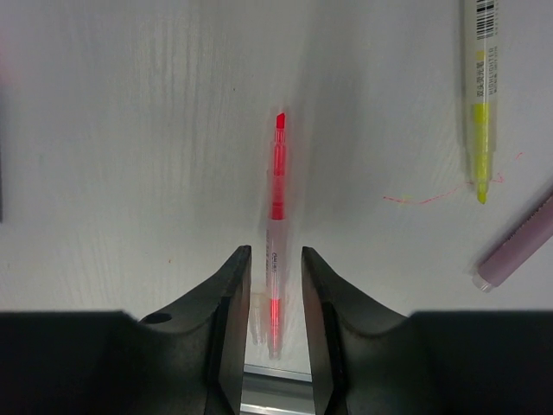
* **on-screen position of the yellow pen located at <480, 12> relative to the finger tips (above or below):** Above.
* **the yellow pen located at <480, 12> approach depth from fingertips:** 0.038 m.
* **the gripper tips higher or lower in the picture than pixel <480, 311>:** Higher.
